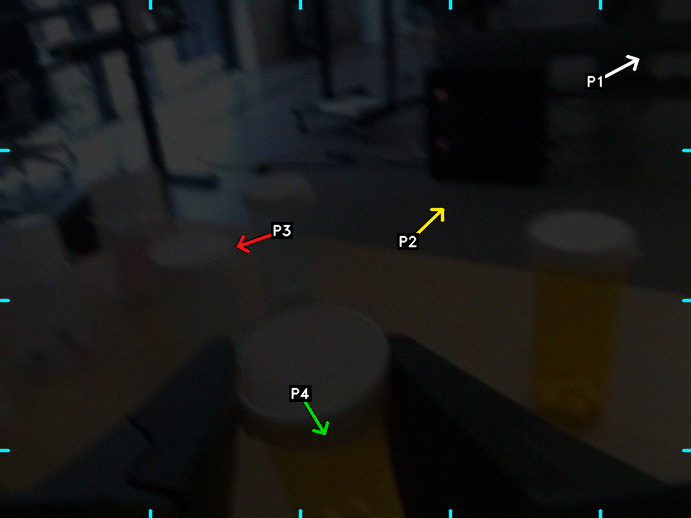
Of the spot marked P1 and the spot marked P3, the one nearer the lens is the spot marked P3.
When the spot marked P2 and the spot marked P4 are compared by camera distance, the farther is the spot marked P2.
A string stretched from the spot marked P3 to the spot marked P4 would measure 26 cm.
